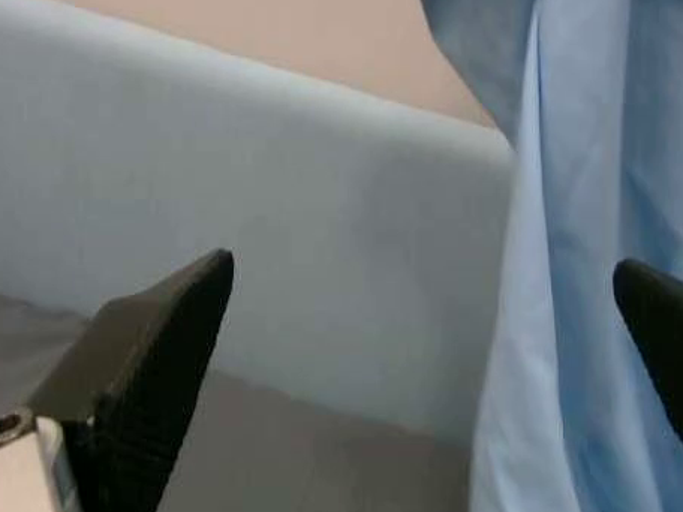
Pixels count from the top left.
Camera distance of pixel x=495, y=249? 28.8 inches
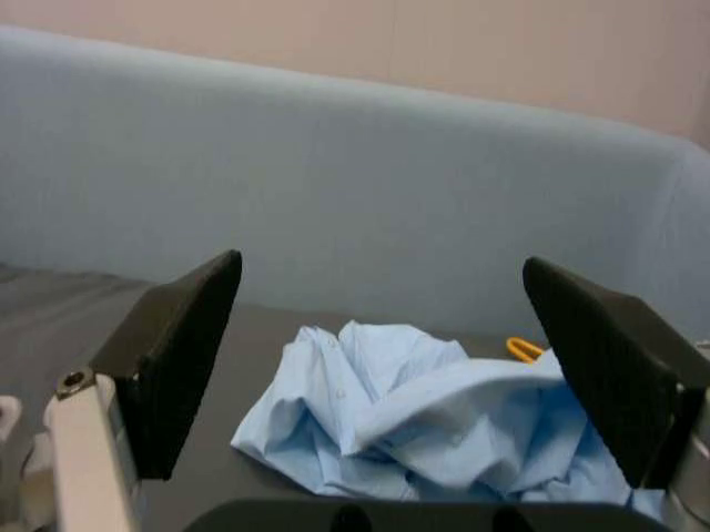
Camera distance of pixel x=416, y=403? 16.2 inches
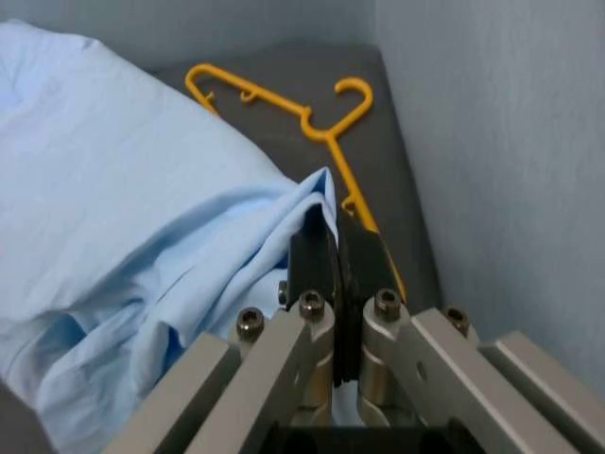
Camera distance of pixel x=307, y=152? 15.6 inches
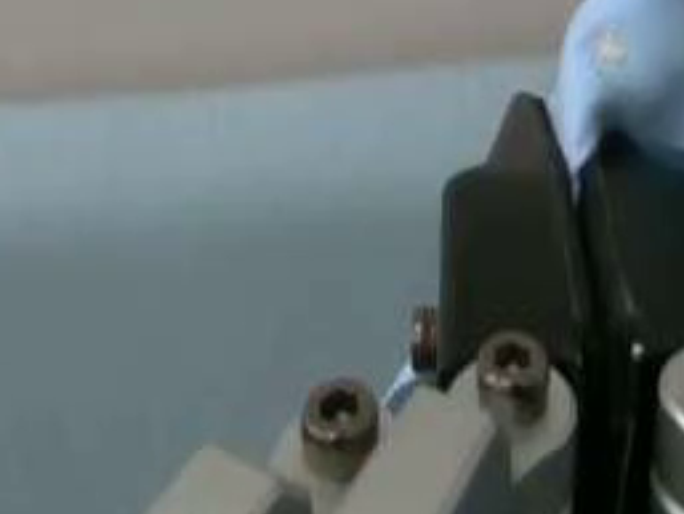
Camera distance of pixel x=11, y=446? 27.7 inches
